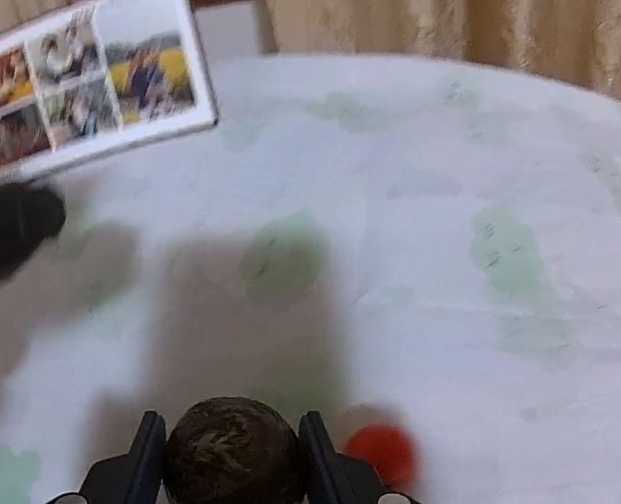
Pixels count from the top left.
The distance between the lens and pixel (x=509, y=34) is 49.5 cm.
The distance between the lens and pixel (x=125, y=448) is 14.6 cm.
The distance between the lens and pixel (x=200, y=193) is 27.6 cm.
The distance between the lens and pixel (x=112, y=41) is 30.7 cm.
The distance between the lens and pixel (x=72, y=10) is 28.6 cm.
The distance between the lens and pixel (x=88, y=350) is 18.4 cm.
